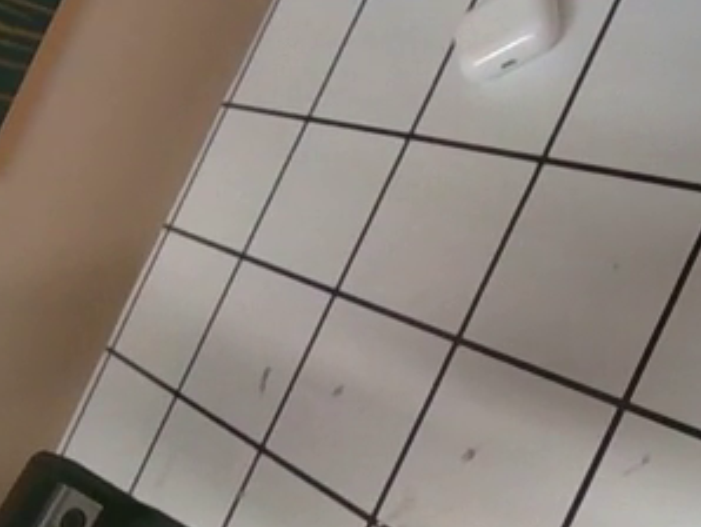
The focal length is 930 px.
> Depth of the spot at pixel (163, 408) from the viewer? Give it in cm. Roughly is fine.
Approximately 61 cm.
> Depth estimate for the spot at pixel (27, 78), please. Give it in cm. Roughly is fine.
Approximately 69 cm.
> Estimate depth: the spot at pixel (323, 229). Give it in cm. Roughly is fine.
Approximately 57 cm.
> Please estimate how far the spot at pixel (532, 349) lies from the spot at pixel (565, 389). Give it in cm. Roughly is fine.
Approximately 3 cm.
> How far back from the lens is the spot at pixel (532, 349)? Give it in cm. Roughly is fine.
Approximately 43 cm.
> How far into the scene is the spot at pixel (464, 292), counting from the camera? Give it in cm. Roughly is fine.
Approximately 47 cm.
